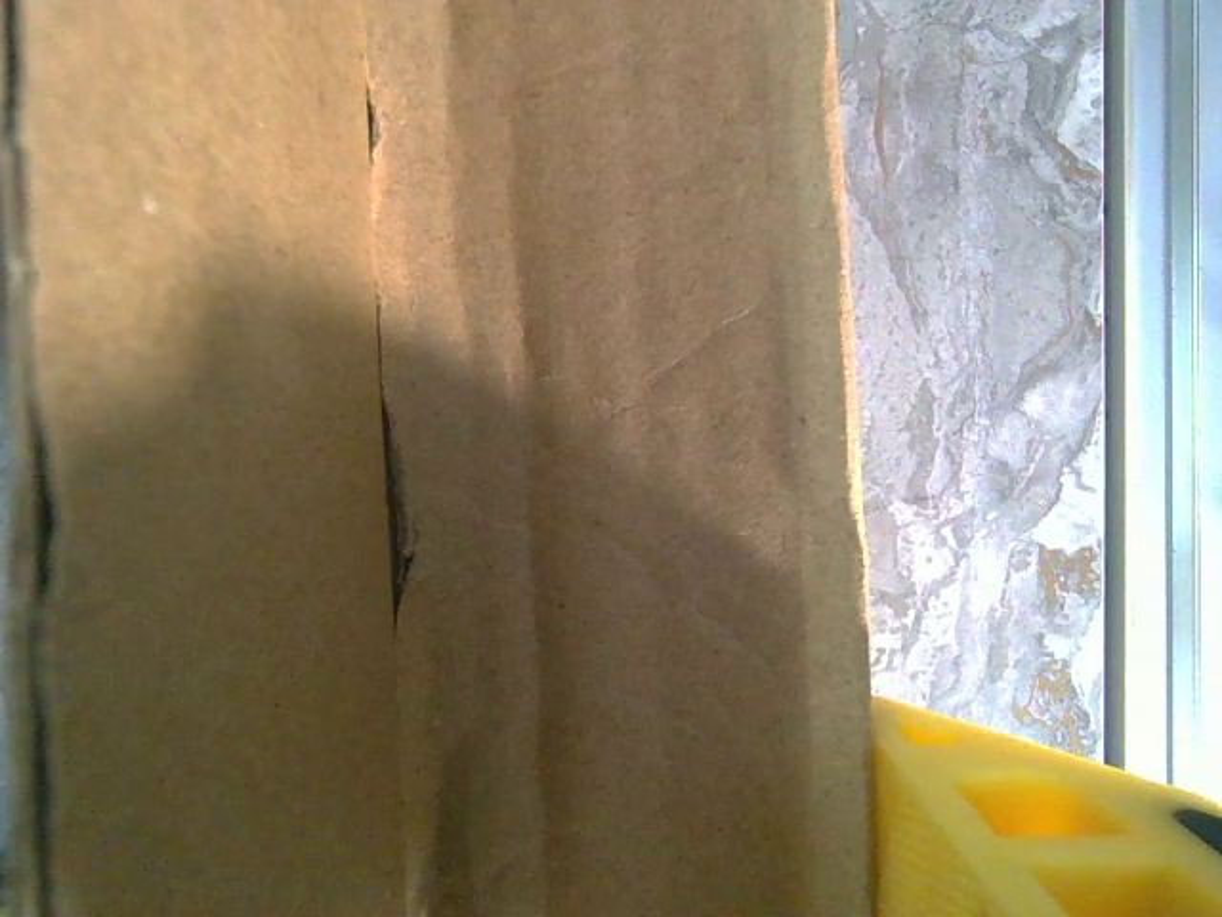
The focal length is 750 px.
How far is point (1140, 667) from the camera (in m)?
0.219
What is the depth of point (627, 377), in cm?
7.3
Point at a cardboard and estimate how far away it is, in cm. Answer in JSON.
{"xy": [608, 715], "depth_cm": 7.3}
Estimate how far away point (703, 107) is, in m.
0.072
